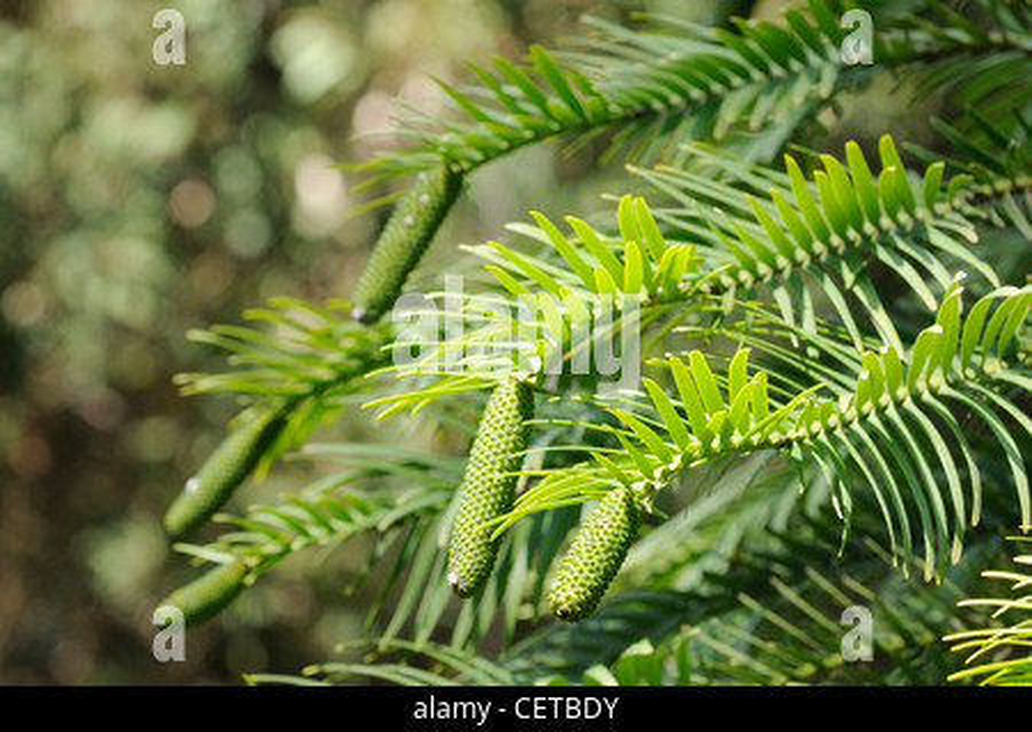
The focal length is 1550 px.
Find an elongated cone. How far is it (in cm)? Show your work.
Pixel: (489, 485)
Edge pixels: (459, 595), (517, 379)
Size in pixels = √((517 − 459)² + (595 − 379)²) = 224 px
Actual size ≈ 6.7 cm
Distance = focal length × actual size / size in pixels = 1550 × 6.7 / 224 = 46.4 cm
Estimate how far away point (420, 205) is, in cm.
61.6
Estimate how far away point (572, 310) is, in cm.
47.4
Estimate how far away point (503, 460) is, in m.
0.47
